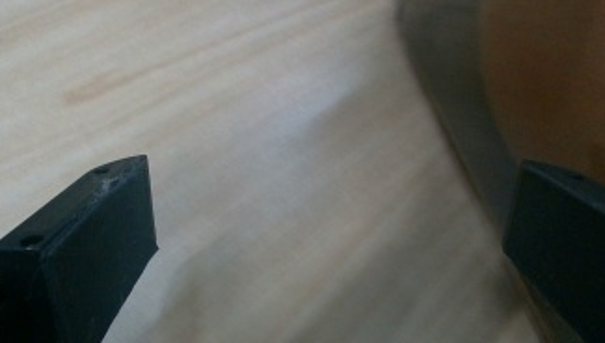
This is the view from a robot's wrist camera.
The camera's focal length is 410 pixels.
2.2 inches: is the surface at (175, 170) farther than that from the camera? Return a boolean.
true
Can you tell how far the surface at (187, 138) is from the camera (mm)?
I'd estimate 137 millimetres.
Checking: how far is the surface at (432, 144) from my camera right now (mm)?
Somewhere near 149 millimetres.
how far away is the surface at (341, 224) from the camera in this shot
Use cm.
The surface at (341, 224) sits about 13.0 centimetres away.
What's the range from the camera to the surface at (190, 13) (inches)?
Somewhere near 6.4 inches.
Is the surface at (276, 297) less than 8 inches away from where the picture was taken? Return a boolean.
true
